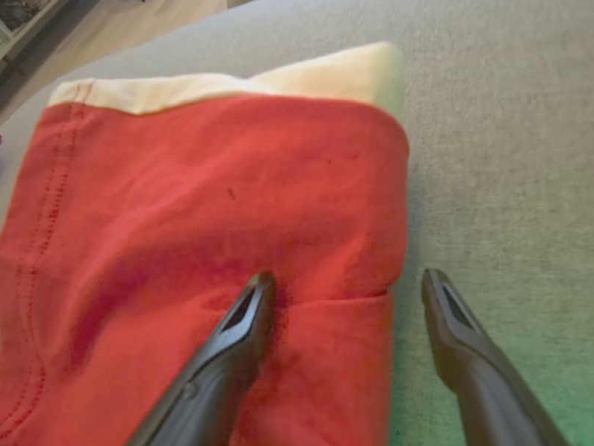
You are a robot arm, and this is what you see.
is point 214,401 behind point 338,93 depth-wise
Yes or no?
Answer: no
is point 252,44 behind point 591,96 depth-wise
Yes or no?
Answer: yes
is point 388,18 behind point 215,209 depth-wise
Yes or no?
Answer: yes
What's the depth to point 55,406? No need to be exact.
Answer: 12 centimetres
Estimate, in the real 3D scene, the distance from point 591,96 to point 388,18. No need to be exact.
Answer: 12 centimetres
